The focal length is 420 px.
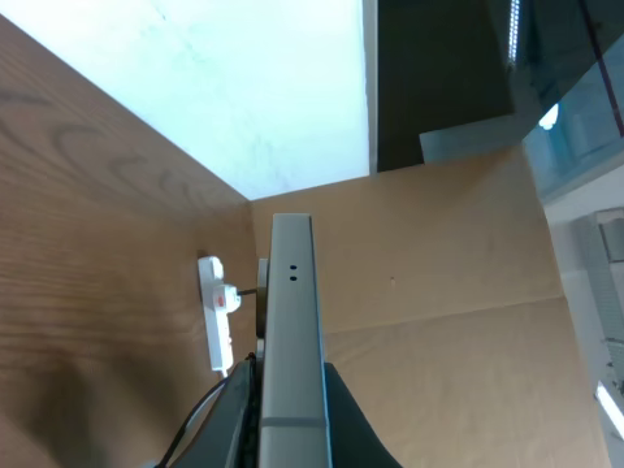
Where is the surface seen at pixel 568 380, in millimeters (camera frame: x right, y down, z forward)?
(610, 348, 1015)

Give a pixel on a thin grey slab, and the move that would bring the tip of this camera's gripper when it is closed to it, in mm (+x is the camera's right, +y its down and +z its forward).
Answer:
(293,324), offset (0, -15, -5)

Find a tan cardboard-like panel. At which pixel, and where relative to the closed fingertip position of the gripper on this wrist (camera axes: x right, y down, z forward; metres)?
(438, 260), offset (0.333, 0.036, 1.019)

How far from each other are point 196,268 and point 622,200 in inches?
108.05

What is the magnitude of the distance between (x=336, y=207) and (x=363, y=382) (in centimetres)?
47.7

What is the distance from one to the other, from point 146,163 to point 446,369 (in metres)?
0.858

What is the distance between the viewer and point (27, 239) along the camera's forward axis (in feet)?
1.262

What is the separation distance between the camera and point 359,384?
1.102 metres

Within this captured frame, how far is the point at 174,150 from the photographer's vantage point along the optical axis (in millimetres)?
776

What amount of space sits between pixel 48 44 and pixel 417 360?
999 millimetres

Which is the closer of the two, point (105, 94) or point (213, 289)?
point (105, 94)

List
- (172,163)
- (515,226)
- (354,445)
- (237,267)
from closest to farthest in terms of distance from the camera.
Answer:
(354,445)
(172,163)
(237,267)
(515,226)

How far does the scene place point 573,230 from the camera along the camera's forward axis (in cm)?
333.0

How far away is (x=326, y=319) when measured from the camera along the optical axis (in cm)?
114.7

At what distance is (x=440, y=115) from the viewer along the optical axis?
3.615 feet

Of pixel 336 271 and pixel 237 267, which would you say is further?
pixel 336 271

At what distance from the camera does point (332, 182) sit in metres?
1.207

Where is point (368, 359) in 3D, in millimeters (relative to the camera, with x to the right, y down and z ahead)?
(146, 328, 1109)

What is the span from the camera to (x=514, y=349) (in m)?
1.047
